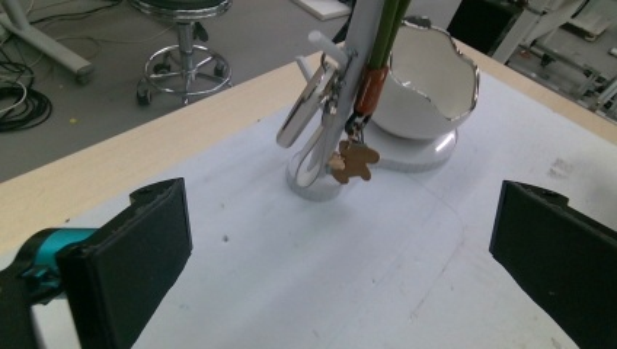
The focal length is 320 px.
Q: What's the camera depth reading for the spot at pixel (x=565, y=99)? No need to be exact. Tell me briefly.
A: Depth: 56 centimetres.
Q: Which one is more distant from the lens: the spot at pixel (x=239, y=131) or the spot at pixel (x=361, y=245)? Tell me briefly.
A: the spot at pixel (x=239, y=131)
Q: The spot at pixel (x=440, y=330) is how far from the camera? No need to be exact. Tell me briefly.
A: It's 24 centimetres away.
